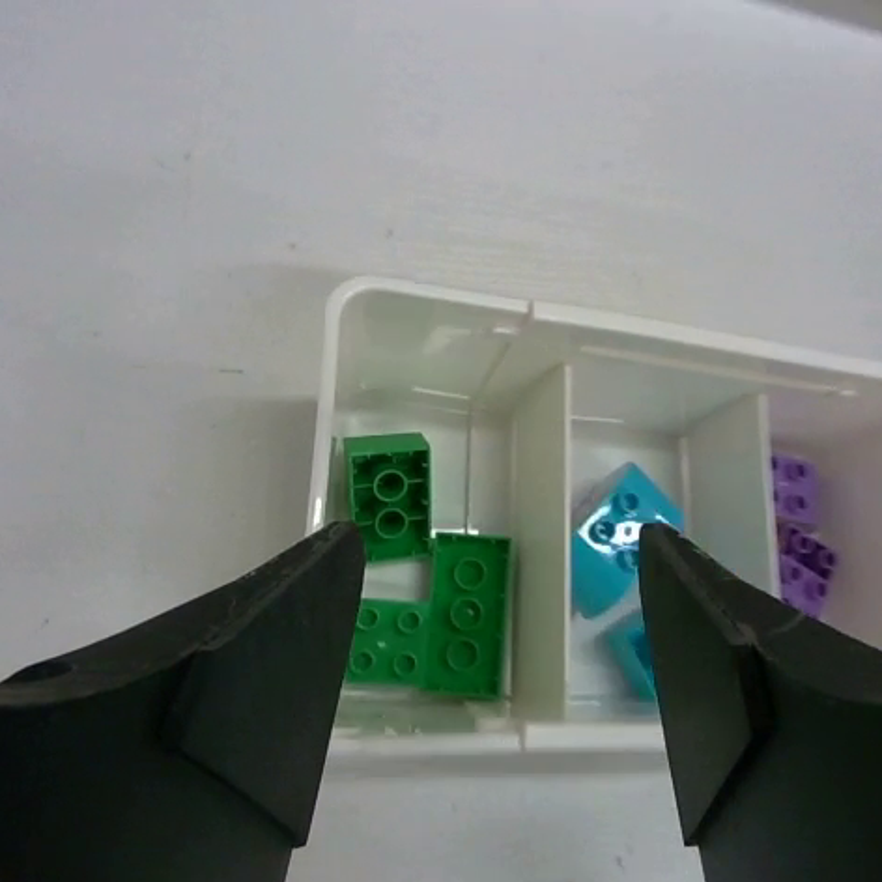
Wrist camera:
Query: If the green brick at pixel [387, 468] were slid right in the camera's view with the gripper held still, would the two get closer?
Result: yes
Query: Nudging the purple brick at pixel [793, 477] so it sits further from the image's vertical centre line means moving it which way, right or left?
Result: right
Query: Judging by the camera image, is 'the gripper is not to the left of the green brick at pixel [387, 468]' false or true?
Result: true
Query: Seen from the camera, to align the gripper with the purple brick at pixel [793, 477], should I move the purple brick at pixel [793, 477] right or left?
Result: left
